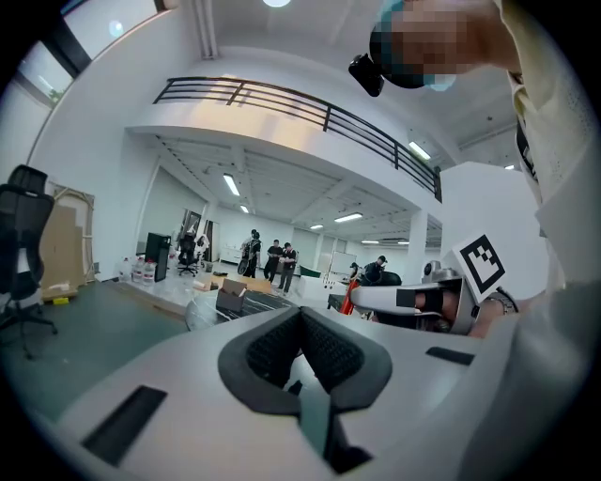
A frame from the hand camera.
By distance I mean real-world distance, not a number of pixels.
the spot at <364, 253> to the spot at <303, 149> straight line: 5.9 m
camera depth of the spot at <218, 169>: 3.1 m
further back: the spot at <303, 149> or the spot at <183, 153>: the spot at <183, 153>
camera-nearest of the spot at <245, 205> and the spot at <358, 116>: the spot at <358, 116>
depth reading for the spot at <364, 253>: 6.4 m
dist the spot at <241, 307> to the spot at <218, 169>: 3.6 m
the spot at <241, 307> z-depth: 0.9 m
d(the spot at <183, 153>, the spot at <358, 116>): 3.8 m
